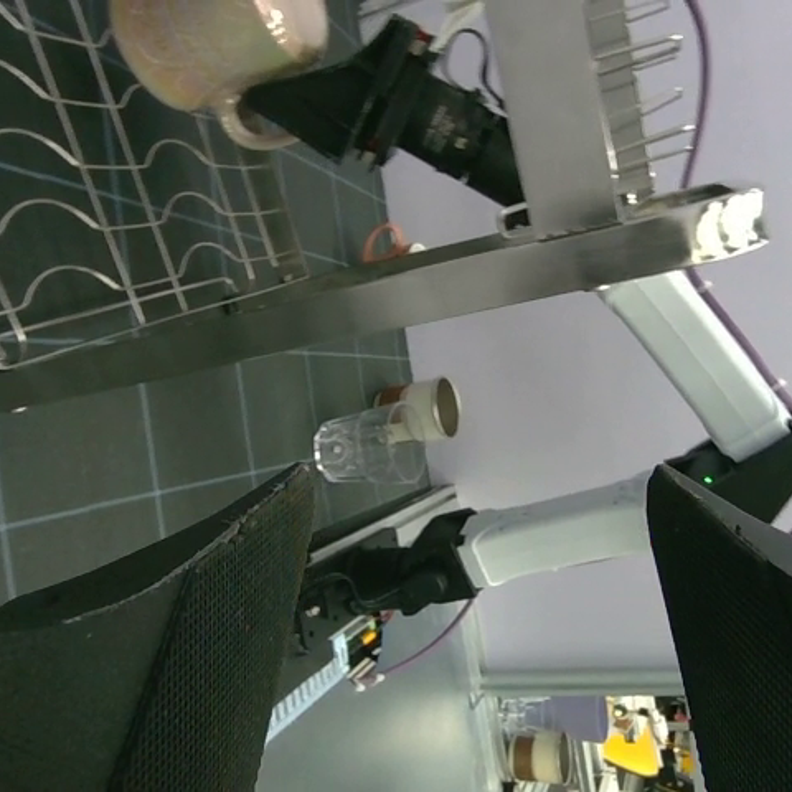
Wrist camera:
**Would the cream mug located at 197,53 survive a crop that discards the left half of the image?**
no

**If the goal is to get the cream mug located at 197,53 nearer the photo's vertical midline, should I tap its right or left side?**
left

